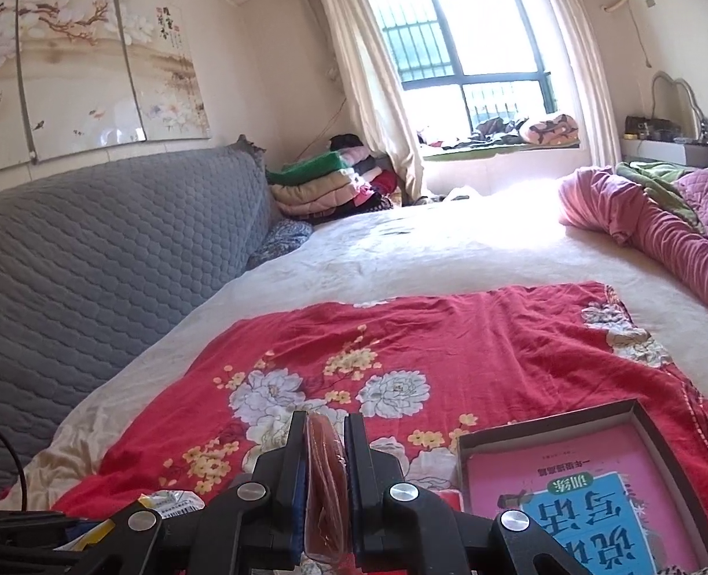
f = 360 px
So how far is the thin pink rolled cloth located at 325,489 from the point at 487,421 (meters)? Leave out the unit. 0.36
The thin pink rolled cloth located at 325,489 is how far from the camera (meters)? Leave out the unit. 0.09
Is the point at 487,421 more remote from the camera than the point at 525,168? No.
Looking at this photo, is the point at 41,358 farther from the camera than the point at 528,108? No.
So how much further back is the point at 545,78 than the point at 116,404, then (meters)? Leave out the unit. 2.26
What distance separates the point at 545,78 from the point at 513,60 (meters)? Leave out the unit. 0.37
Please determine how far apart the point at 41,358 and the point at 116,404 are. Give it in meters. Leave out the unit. 0.22
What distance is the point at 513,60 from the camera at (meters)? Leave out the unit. 2.88
